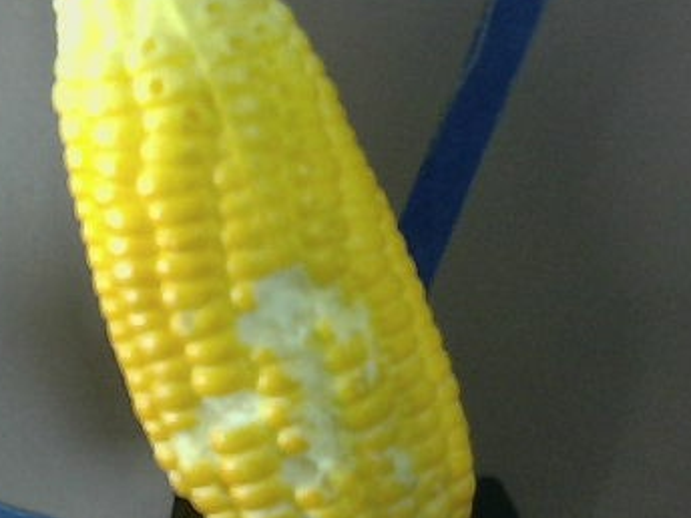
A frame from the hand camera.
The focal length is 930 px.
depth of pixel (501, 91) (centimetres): 17
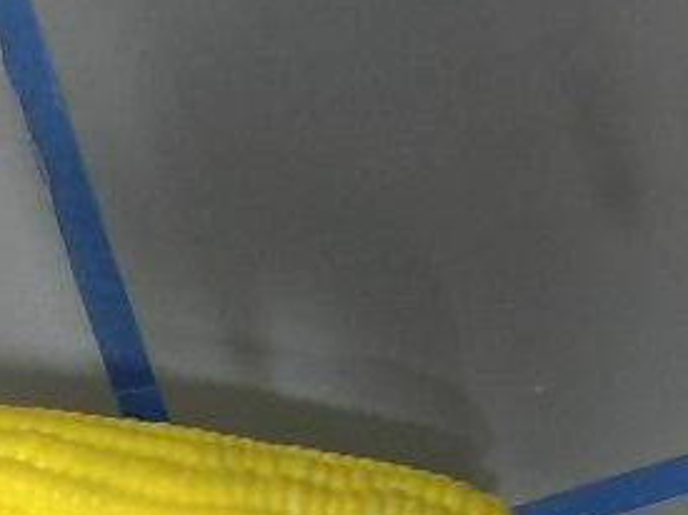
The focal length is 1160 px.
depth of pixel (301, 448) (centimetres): 26
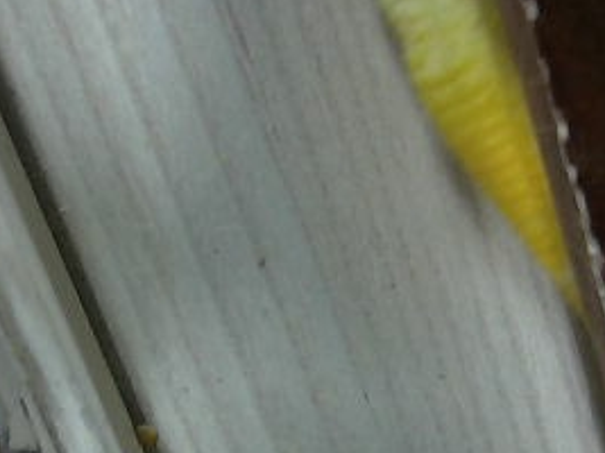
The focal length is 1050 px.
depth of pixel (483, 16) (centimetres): 24
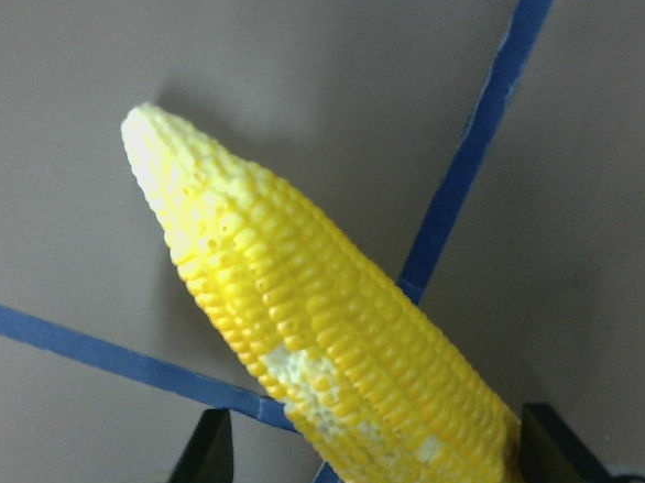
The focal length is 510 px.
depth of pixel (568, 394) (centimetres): 19
